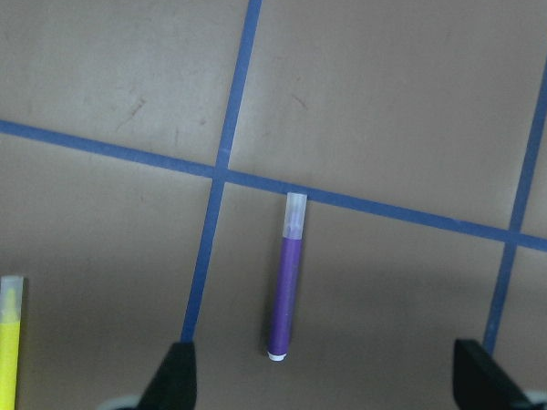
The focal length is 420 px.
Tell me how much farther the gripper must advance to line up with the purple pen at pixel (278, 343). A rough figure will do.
roughly 16 cm
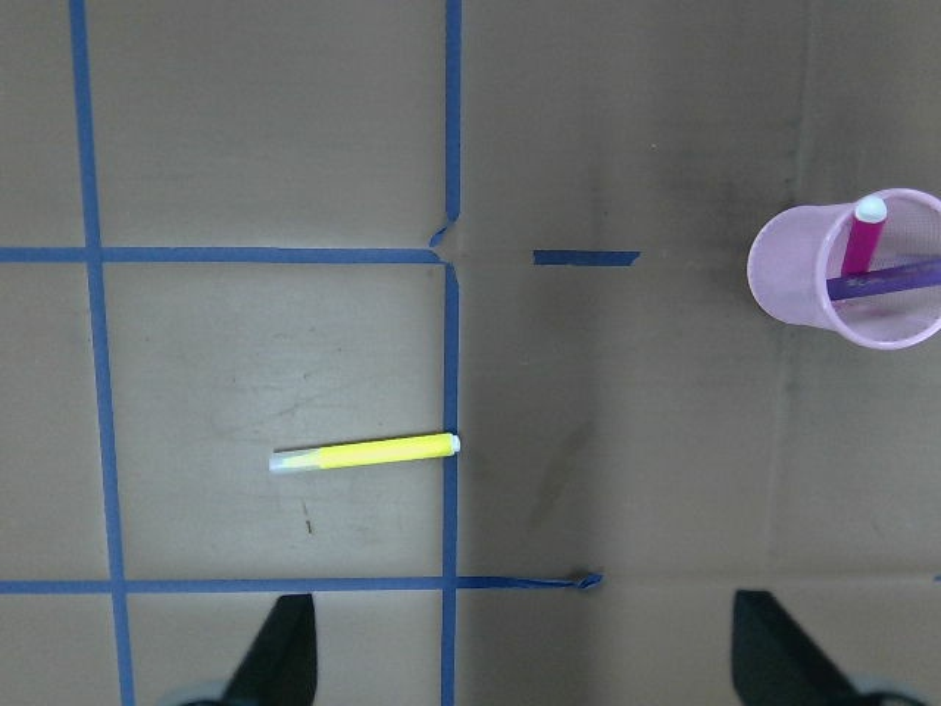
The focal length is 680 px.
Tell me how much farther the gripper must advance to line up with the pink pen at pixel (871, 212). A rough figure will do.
roughly 21 cm
